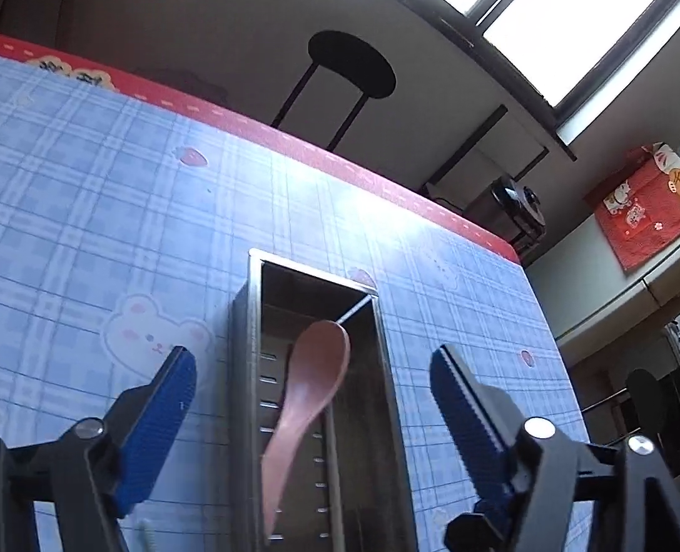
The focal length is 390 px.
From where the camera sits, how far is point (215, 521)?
6.25 inches

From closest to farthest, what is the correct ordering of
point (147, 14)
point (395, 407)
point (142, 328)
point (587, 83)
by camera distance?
point (142, 328) → point (395, 407) → point (147, 14) → point (587, 83)

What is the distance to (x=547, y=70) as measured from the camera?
1260mm

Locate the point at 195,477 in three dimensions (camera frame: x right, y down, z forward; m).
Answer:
(-0.071, 0.104, 0.167)

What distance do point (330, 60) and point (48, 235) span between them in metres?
0.86

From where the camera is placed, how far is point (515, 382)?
39.9 centimetres

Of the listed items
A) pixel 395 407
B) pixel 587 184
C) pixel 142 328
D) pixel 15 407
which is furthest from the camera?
pixel 587 184

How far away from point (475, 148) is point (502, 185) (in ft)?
0.72

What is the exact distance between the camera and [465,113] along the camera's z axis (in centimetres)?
122.7

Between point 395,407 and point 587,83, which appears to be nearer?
point 395,407

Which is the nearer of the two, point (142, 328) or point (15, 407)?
point (15, 407)

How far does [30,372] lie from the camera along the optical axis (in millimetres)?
140

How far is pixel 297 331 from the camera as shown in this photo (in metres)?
0.26

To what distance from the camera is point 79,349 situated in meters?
0.17

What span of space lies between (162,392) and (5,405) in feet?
0.41

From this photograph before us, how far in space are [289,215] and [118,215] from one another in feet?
0.49

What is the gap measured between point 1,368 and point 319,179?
1.094 ft

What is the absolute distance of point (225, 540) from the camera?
155 mm

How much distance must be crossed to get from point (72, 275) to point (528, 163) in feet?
5.44

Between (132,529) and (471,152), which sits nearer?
(132,529)

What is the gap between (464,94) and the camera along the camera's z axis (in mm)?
1164

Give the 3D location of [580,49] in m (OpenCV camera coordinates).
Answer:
(1.032, -0.920, 1.168)

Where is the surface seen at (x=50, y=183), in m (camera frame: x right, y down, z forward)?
(-0.193, -0.060, 0.199)
